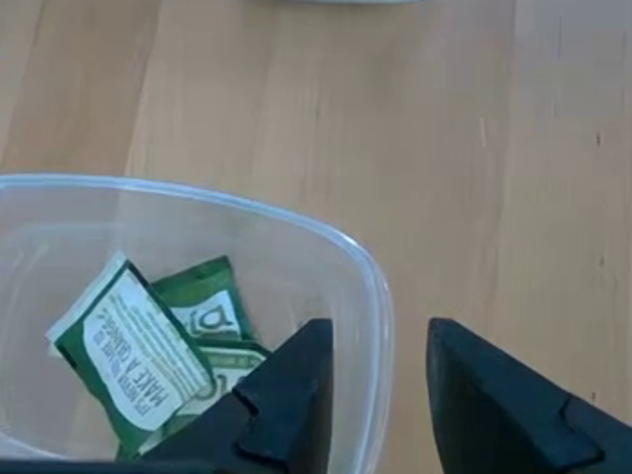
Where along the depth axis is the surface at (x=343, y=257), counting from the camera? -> around 21.1 centimetres
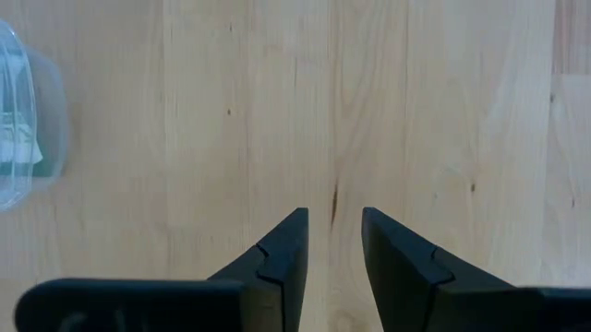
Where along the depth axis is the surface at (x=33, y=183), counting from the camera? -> around 16.1 centimetres
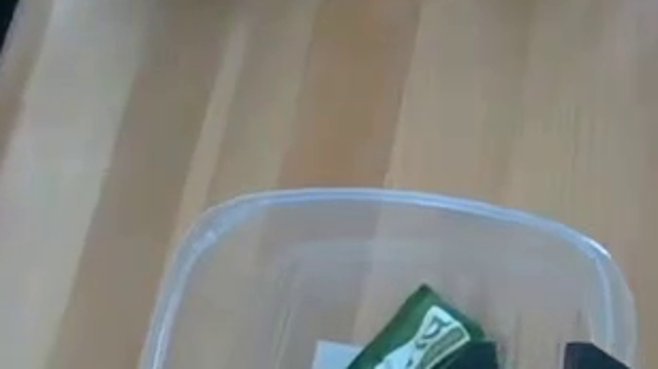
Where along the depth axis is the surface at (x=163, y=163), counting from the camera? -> around 31.9 centimetres
